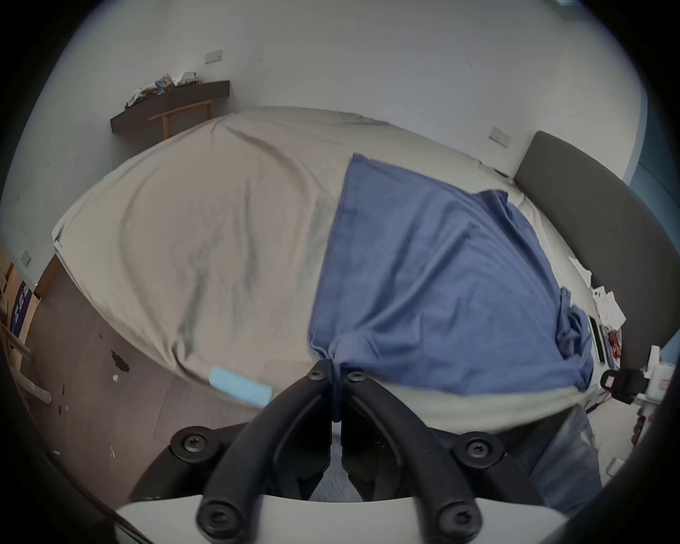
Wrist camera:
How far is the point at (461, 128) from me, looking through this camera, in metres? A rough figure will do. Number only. 0.97
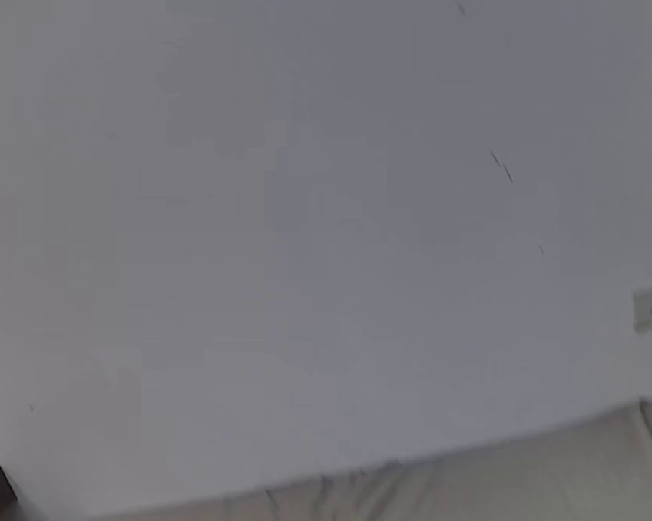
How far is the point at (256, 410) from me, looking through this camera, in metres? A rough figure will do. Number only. 1.00
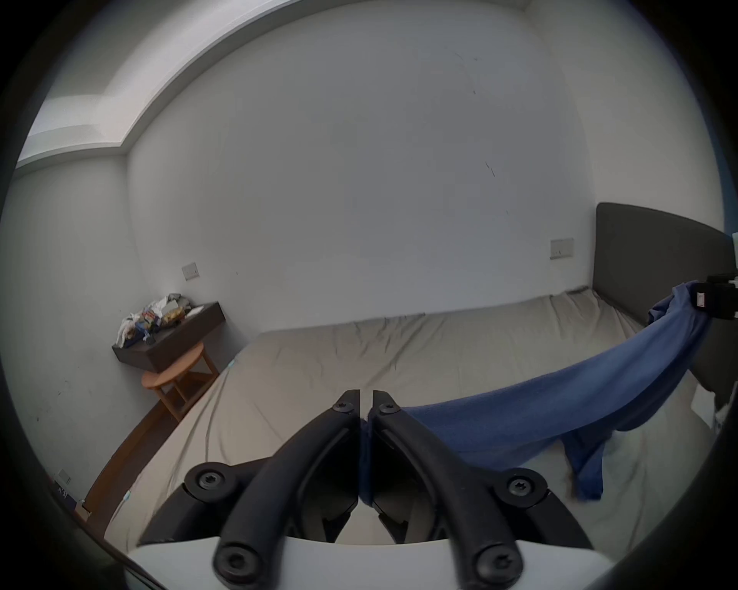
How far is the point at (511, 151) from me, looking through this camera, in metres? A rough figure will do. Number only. 0.70
